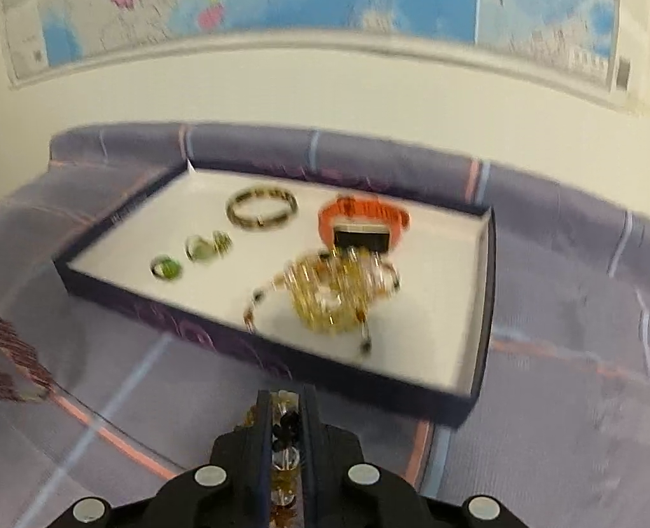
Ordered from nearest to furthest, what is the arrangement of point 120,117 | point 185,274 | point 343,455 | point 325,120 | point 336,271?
point 343,455 → point 336,271 → point 185,274 → point 325,120 → point 120,117

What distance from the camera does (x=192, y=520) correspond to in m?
0.06

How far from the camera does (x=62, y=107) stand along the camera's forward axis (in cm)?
52.1

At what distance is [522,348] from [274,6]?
0.38 m

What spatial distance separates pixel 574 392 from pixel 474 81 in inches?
10.88

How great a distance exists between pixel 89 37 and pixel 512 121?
559mm

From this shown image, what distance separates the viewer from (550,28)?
258 mm

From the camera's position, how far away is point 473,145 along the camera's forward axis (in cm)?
35.4

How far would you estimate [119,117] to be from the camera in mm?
493

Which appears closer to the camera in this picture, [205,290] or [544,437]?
[544,437]

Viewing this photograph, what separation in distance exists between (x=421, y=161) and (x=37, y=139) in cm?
71.5

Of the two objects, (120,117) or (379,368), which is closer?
(379,368)

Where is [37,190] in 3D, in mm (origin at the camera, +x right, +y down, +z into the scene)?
(-376, -110, 409)

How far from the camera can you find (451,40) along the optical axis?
0.996 ft

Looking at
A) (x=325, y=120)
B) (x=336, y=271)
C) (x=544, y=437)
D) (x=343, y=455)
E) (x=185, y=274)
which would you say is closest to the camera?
(x=343, y=455)

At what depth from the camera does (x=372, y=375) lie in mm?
177

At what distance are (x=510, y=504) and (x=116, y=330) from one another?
0.26m

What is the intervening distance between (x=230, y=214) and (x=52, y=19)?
1.662 ft

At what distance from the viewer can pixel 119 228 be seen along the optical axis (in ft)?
1.00

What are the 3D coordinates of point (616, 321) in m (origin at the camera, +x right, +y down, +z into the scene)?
(0.228, 0.036, 0.238)

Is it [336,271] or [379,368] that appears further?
[336,271]

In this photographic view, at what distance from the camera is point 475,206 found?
302 millimetres

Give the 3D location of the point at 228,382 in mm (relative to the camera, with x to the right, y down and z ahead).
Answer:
(-53, 65, 204)
